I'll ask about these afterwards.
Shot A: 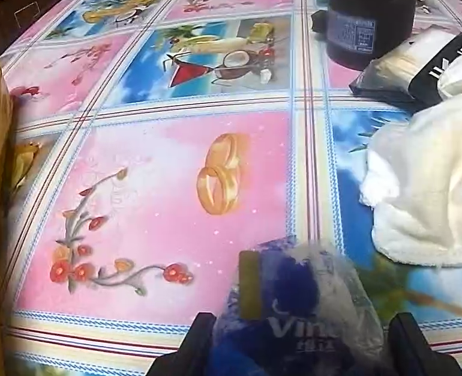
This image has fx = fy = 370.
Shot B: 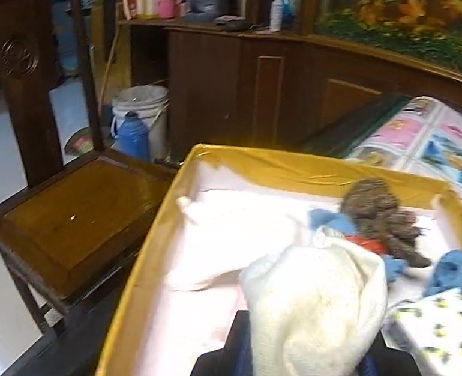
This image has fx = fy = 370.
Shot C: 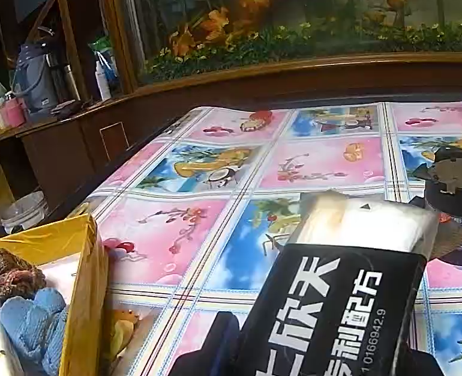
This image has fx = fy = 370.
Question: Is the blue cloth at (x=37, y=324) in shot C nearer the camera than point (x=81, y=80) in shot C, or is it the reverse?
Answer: the blue cloth at (x=37, y=324) in shot C

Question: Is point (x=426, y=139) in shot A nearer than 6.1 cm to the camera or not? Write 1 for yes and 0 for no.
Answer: 0

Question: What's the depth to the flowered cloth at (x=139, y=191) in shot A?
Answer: 18.2 cm

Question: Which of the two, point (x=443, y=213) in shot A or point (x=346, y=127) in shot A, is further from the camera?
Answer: point (x=346, y=127) in shot A

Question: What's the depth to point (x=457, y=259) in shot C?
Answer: 20.4 cm

